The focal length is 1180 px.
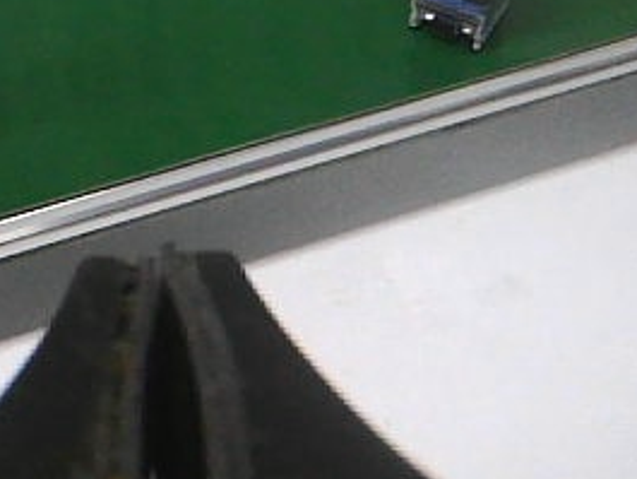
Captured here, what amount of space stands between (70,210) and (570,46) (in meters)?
0.205

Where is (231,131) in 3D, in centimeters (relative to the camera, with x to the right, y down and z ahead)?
(-3.1, -3.9, 43.2)

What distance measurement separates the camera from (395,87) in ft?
1.482

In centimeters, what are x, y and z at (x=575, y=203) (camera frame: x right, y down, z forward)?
(10.6, -1.6, 51.6)

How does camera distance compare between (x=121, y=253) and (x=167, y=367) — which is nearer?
(x=167, y=367)

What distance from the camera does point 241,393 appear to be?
92mm

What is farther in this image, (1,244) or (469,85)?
(469,85)

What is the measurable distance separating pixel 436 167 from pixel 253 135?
0.383 ft

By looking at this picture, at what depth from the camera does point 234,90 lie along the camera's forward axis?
1.460 ft

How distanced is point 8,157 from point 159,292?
1.047 feet

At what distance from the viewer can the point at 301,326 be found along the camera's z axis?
0.468 metres

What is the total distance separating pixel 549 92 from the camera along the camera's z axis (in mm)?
480

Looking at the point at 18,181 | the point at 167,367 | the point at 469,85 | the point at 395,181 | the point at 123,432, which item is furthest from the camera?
the point at 395,181

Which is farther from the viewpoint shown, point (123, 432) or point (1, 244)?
point (1, 244)

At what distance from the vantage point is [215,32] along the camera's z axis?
0.463 m

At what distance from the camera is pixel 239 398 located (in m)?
0.091

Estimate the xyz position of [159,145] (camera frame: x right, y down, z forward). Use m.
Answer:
(-0.057, -0.033, 0.426)

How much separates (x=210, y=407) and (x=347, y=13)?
0.400m

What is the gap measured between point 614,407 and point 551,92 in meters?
0.119

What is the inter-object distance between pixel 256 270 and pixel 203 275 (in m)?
0.369

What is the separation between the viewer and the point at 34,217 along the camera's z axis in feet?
1.328

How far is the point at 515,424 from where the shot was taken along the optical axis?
17.77 inches

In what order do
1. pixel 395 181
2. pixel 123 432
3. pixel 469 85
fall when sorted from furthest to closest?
pixel 395 181, pixel 469 85, pixel 123 432
